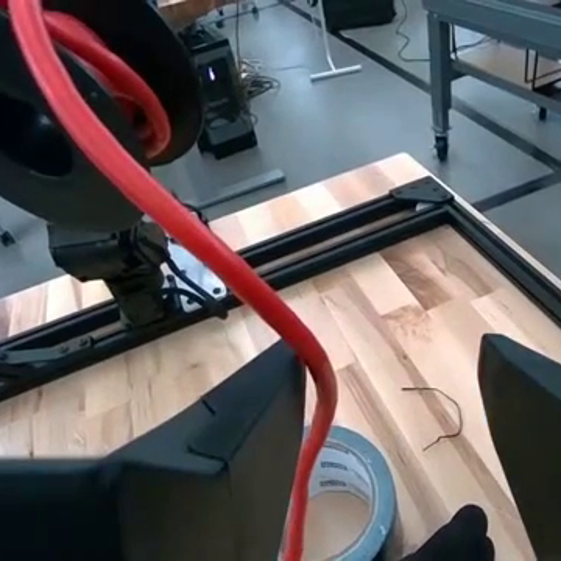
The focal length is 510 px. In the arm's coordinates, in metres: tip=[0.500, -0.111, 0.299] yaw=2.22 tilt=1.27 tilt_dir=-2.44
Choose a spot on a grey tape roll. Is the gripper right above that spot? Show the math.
Grey tape roll: pixel (351, 468)
Going straight down, the gripper lands: below the picture
Error right in the picture ≈ -0.049 m
Error up in the picture ≈ 0.121 m
Picture right, in the arm's axes = (cos(yaw), sin(yaw)) = (cos(2.22), sin(2.22)) = (-0.605, 0.797)
Picture up, in the arm's axes = (-sin(yaw), cos(yaw)) = (-0.797, -0.605)
Move = error right × picture right + error up × picture up = -0.049 × (-0.605, 0.797) + 0.121 × (-0.797, -0.605) = (-0.067, -0.112) m
Target = tip + move = (0.500, -0.111) + (-0.067, -0.112) = (0.433, -0.223) m
Distance to move = √((-0.067)² + (-0.112)²) = 0.131 m
Lined up (within 0.02 m)? 0.131 ≥ 0.02, so no
